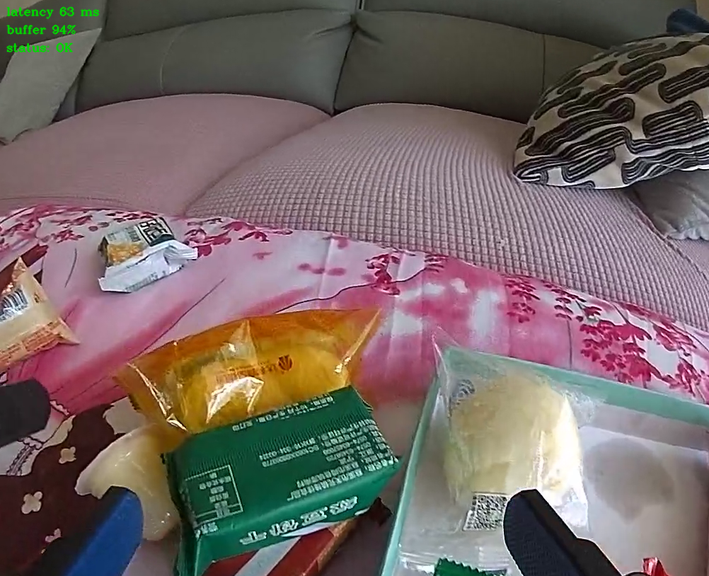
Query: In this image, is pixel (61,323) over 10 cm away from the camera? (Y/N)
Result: Y
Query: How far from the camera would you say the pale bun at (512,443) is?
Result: approx. 13.6 cm
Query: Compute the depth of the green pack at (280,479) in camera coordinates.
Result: approx. 11.9 cm
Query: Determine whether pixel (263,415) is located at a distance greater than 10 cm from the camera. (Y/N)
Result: Y
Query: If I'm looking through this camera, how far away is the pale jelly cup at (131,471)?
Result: approx. 13.5 cm
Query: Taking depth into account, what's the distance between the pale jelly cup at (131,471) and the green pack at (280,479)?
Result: approx. 6.4 cm
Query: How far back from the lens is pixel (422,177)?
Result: approx. 42.5 cm
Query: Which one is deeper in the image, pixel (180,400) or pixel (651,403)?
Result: pixel (651,403)
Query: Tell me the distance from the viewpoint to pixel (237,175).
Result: approx. 47.3 cm
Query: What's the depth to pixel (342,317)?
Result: approx. 17.6 cm
